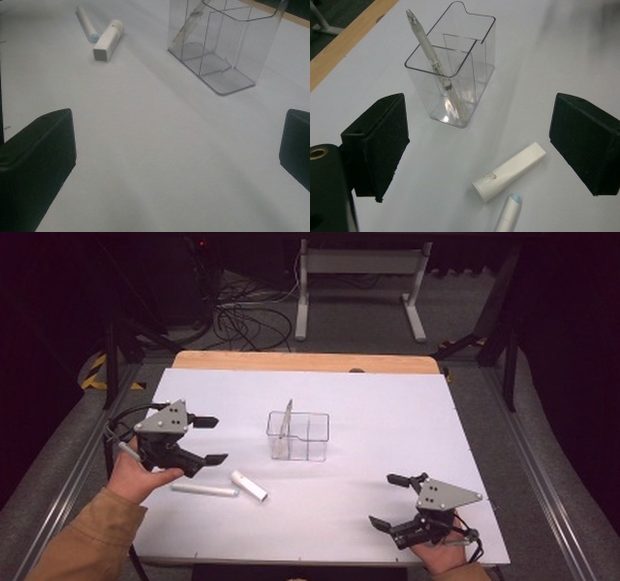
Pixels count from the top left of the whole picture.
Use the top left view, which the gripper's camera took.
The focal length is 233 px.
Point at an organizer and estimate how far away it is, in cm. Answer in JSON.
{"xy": [229, 34], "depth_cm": 22.1}
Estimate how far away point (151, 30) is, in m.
0.396
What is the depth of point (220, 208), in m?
0.165
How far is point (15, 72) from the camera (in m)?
0.284
